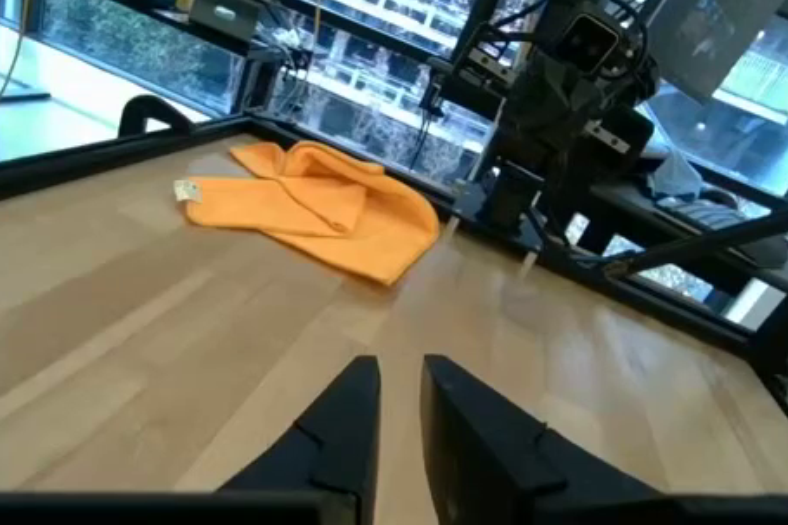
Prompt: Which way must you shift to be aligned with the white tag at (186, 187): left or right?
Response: left

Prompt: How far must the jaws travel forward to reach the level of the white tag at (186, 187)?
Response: 0.405 m

